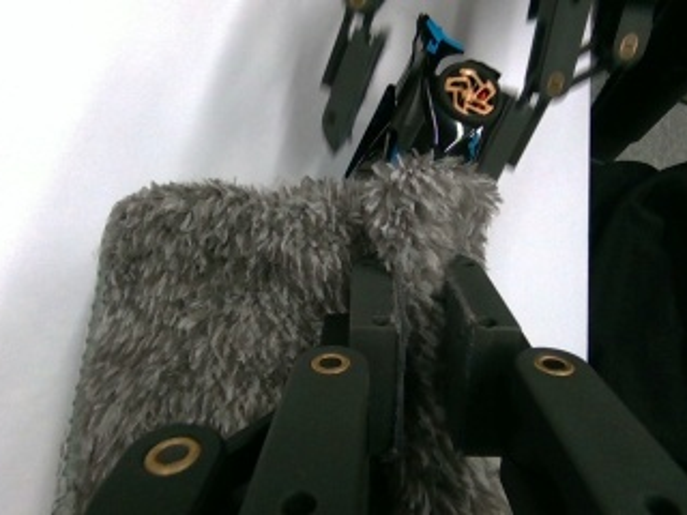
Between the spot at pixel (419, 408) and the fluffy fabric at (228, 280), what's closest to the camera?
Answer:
The spot at pixel (419, 408).
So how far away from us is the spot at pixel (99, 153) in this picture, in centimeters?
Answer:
18.0cm.
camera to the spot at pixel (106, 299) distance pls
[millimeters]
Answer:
134mm.
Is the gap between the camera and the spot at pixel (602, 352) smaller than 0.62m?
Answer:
Yes.
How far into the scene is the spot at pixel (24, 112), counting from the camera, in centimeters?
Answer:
17.9cm.
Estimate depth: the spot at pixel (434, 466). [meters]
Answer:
0.088m.
